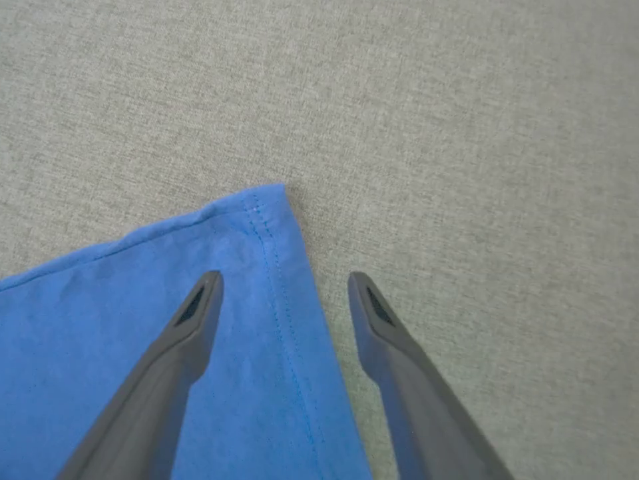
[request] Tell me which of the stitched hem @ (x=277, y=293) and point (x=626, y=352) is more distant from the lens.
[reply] I'd go with point (x=626, y=352).
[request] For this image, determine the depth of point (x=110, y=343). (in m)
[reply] I'd say 0.124 m.
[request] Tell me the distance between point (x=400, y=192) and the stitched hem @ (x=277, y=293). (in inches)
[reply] Best guess: 2.7 in.
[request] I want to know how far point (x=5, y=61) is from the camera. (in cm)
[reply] Estimated at 13.6 cm.
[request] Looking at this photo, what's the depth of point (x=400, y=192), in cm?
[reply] Roughly 14.8 cm from the viewpoint.
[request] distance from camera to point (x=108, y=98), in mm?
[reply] Maybe 138 mm.
